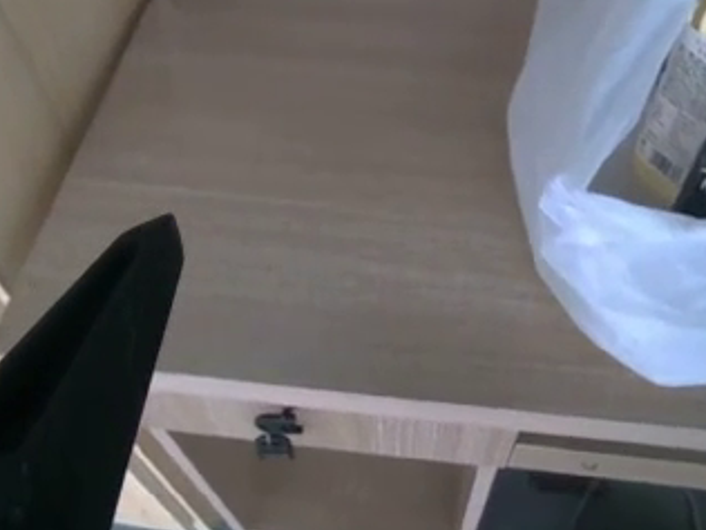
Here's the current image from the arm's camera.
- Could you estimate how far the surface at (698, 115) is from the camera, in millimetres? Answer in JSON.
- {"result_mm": 421}
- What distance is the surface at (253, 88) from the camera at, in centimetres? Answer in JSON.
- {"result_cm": 55.0}
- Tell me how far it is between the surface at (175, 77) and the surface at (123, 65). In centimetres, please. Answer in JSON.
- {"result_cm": 4.1}
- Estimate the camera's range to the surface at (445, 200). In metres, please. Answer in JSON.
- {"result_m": 0.487}
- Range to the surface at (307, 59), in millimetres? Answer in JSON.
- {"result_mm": 566}
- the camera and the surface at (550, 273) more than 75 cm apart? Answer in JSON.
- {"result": false}
